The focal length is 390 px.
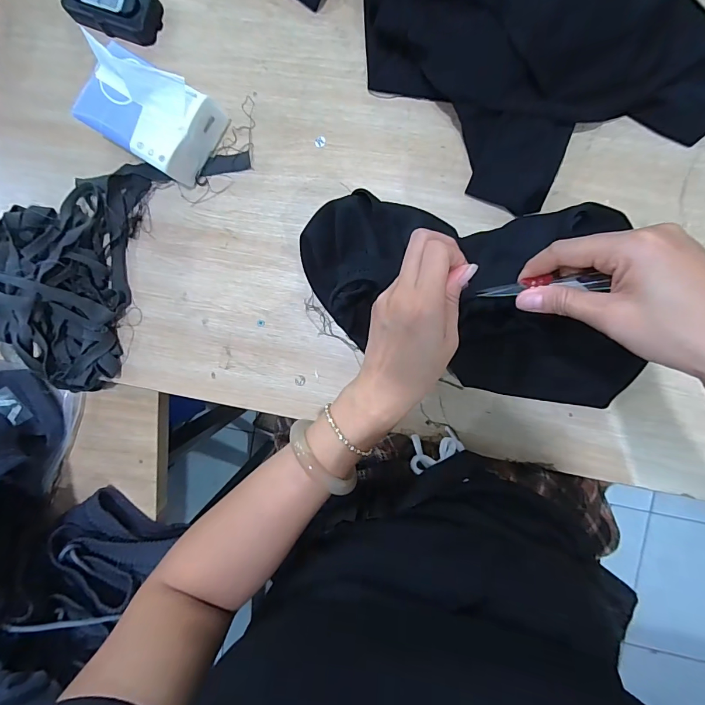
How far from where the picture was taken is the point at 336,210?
0.354 meters

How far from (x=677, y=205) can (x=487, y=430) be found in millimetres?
283

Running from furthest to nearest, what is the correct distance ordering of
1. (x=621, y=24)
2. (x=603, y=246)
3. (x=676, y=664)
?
(x=676, y=664), (x=621, y=24), (x=603, y=246)

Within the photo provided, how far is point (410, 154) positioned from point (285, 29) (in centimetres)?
19.0

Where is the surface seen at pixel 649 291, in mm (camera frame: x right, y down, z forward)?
(160, -34, 212)

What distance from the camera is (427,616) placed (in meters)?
0.259

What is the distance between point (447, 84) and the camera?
345 mm

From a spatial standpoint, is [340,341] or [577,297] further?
[340,341]

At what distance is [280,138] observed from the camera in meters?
0.400

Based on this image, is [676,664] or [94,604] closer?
[94,604]

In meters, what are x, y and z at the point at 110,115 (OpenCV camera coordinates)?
(-0.239, -0.233, 0.358)

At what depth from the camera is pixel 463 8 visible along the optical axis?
1.003 feet

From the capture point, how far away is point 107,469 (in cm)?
51.2

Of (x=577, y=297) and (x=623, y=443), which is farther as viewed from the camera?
(x=623, y=443)

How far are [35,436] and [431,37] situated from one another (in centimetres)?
64.0

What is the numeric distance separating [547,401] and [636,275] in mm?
216

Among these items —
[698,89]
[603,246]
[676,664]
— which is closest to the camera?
[603,246]

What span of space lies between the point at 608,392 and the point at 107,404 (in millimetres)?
575

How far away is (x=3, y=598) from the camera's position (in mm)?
396

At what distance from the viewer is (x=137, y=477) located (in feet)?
1.663

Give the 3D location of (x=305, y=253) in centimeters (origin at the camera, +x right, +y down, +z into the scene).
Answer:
(-4.7, -10.0, 37.6)

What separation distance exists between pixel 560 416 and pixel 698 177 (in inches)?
10.27

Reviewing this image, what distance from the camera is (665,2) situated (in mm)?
316
